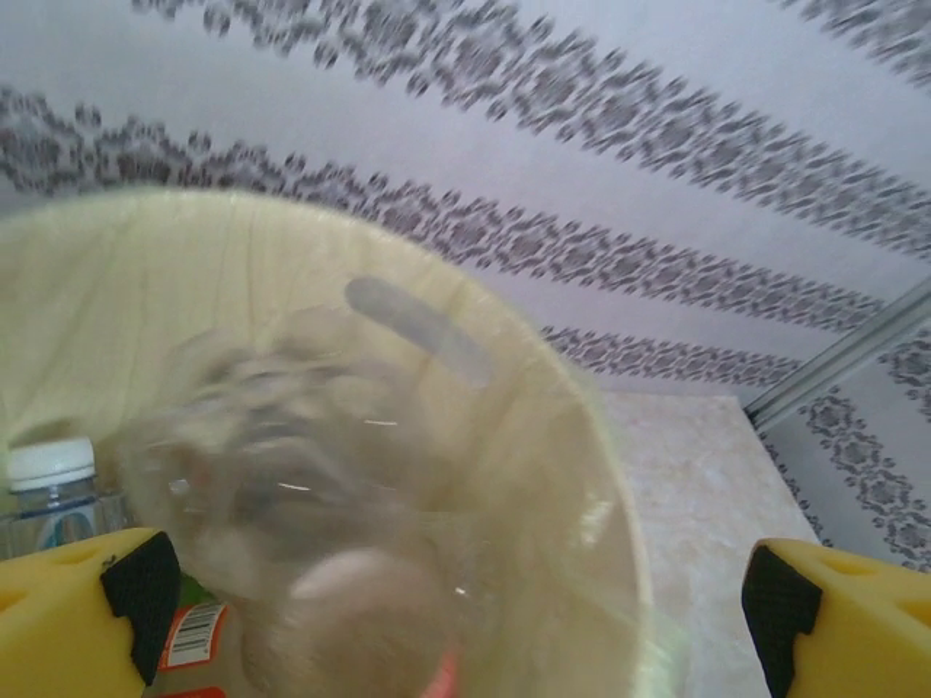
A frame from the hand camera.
(1) how far sideways is the bottle at (60, 505) from the tool tip
(A) right 18 cm
(B) left 18 cm
Solution: B
(2) How far is it, along the gripper's heading, from the fingertips to the bottle at (60, 505)?
(A) 5 cm
(B) 8 cm
(C) 13 cm
Solution: C
